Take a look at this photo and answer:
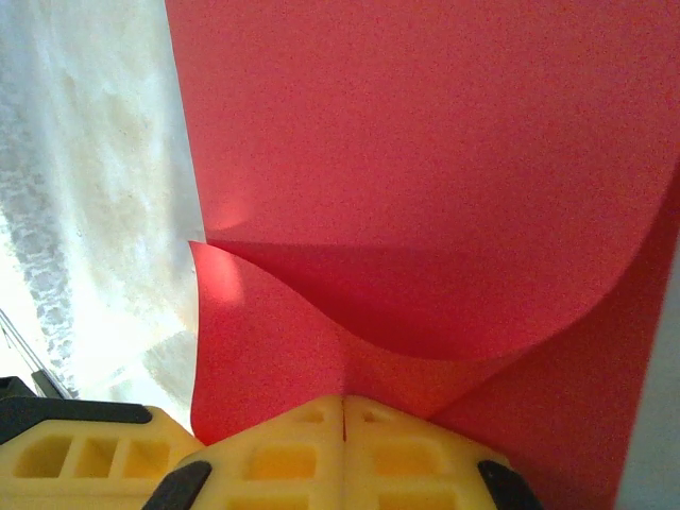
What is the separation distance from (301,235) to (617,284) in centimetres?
5.6

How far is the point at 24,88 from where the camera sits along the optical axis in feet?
0.616

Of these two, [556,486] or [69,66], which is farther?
[69,66]

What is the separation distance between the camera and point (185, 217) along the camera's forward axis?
11.9cm

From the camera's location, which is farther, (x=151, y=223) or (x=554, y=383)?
(x=151, y=223)

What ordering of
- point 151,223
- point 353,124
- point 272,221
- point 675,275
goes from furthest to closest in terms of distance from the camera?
point 151,223, point 272,221, point 353,124, point 675,275

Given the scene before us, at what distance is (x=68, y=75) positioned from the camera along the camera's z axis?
0.149 m

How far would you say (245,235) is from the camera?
100 millimetres

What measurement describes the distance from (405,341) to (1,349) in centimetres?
72.9

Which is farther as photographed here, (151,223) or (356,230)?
(151,223)

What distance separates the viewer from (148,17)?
10.2cm

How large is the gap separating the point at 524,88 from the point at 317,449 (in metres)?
0.061

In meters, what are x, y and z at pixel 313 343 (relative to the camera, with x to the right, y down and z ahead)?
(-0.006, 0.019, 0.093)

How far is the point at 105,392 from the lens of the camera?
258 mm

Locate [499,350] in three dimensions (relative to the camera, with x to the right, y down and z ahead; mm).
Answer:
(24, 14, 62)

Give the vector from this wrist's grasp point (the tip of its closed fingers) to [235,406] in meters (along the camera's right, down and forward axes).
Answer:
(-0.033, 0.010, 0.035)

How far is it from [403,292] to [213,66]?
0.063 meters

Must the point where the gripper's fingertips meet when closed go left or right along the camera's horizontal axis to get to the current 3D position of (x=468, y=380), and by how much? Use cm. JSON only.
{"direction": "right", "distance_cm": 2.0}

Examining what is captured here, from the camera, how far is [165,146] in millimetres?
115

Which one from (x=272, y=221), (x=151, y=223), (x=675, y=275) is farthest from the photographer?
(x=151, y=223)

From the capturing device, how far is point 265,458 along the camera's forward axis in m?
0.071

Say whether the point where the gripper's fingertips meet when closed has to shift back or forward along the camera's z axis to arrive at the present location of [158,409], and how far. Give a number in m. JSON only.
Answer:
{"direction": "forward", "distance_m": 0.025}

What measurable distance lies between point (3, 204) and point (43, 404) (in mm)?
273

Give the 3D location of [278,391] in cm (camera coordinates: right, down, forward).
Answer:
(-1.6, 3.4, 10.9)

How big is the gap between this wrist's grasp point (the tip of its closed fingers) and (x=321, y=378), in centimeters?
1.0

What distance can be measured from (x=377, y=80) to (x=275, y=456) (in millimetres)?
64

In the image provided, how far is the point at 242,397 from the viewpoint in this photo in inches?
4.87
